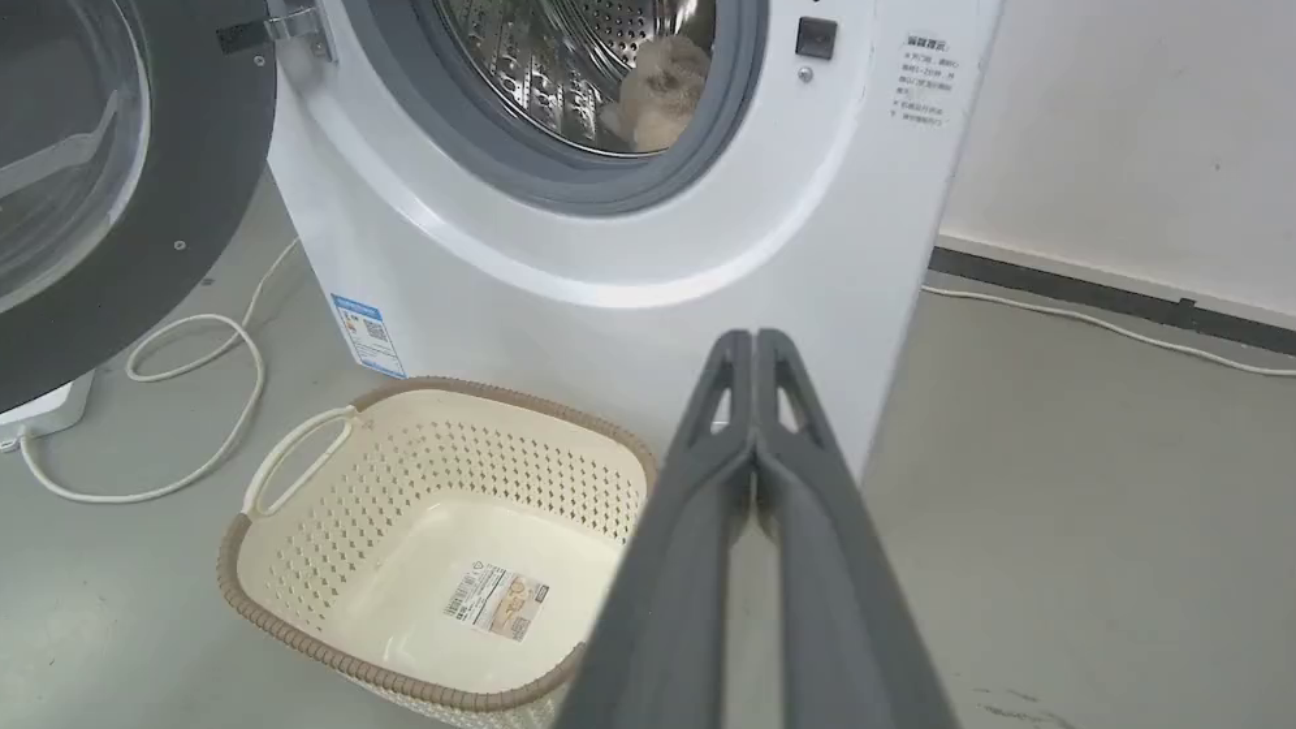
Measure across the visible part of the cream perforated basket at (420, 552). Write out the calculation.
Real size ≈ 25.3 cm
Edge pixels: (366, 686), (489, 386)
Size in the image = √((489 - 366)² + (686 - 386)²) = 324 px
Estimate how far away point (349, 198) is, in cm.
57.7
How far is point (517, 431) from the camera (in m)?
0.594
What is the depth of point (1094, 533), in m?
0.668
